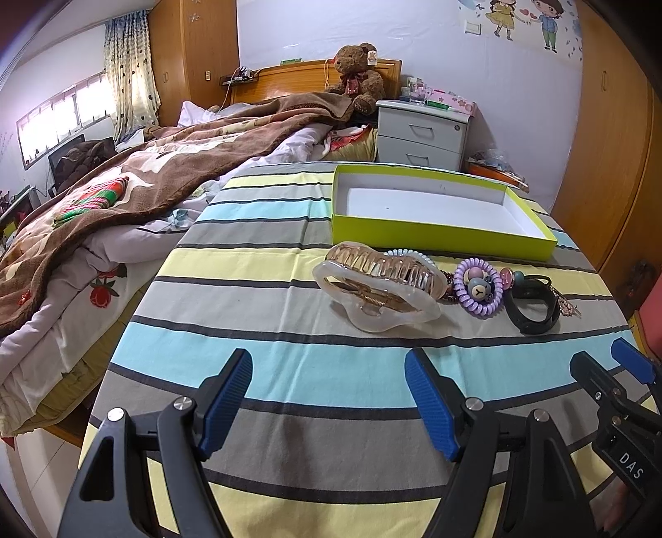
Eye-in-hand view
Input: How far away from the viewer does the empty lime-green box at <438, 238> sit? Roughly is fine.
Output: 23cm
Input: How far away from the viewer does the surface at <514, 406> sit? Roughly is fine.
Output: 12cm
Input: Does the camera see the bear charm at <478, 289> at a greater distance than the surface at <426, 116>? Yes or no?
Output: no
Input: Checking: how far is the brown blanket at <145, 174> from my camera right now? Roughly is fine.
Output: 69cm
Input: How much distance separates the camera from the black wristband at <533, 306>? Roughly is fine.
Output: 18cm
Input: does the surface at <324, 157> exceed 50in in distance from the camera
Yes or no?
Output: no
